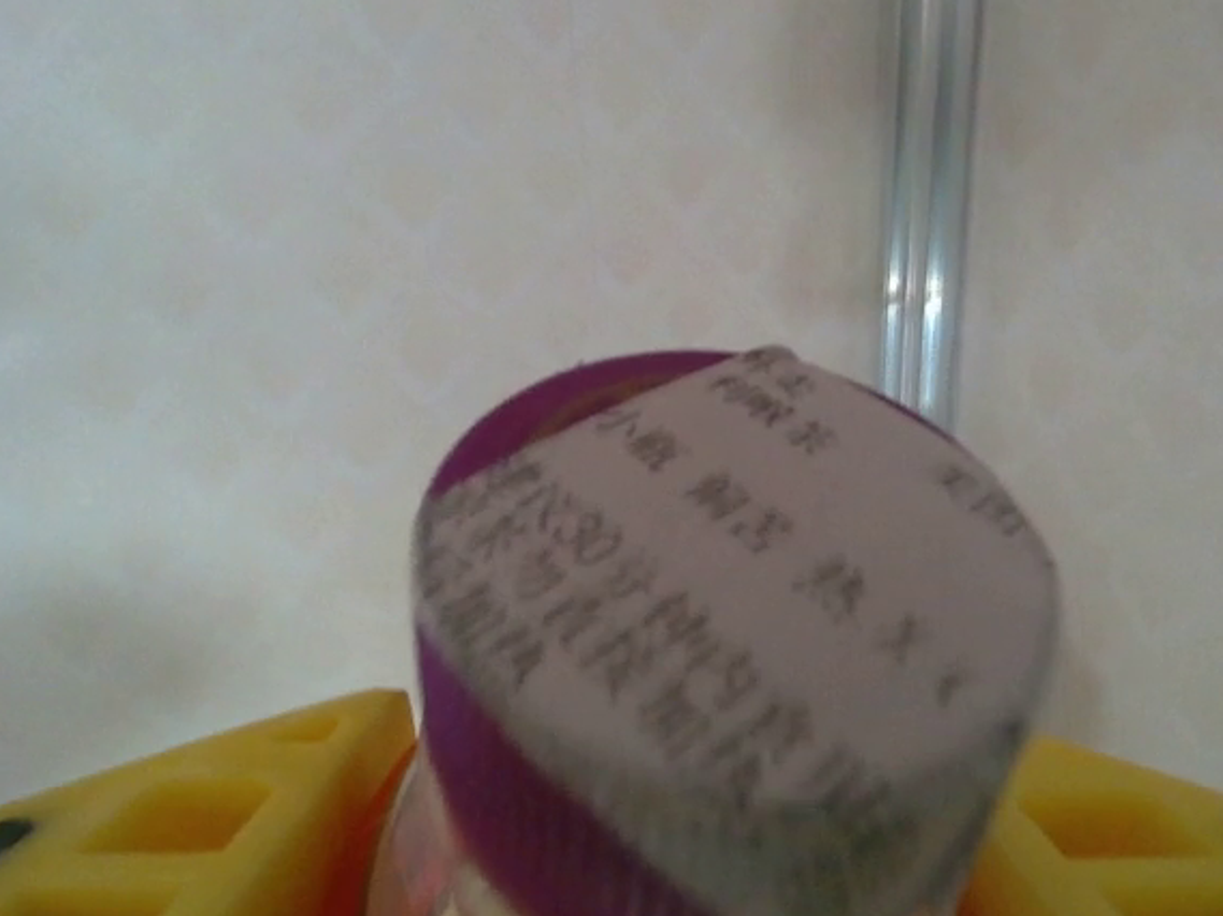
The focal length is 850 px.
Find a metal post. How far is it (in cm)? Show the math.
Location: (931, 130)
Opposite edges: (892, 157), (970, 161)
Size in the image = √((970 - 892)² + (161 - 157)²) = 78 px
Actual size ≈ 3.7 cm
Depth = focal length · actual size / size in the image = 850 · 3.7 / 78 = 40.3 cm
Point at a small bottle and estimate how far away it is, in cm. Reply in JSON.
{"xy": [734, 646], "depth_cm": 5.5}
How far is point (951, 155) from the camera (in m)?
0.42
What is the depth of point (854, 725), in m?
0.05
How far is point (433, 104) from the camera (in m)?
0.35
